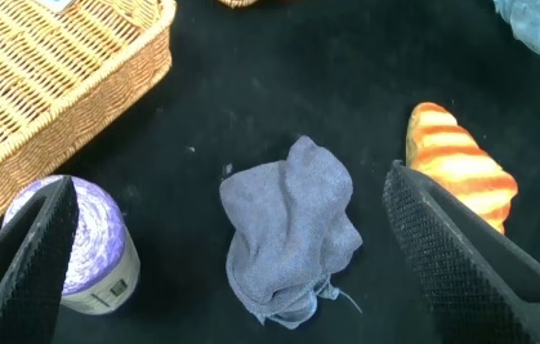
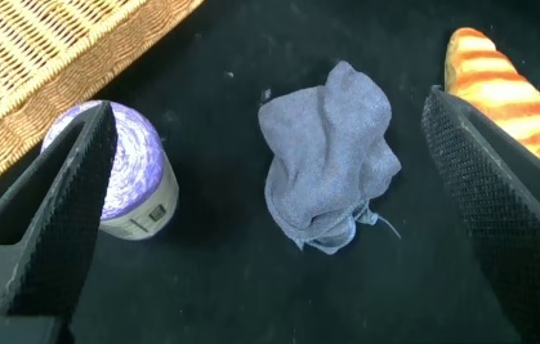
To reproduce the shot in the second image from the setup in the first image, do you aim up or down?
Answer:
Down.
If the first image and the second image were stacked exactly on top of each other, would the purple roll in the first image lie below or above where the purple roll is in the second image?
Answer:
Below.
